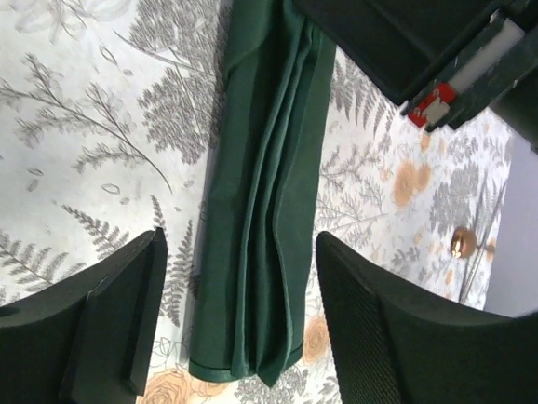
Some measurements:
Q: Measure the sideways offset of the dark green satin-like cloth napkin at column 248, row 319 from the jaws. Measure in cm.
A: Right: 0.5cm.
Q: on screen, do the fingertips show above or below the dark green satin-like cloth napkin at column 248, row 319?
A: Above.
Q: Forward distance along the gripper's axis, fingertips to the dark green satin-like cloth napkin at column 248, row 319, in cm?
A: Roughly 0.9cm.
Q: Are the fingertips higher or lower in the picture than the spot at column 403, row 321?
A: Higher.
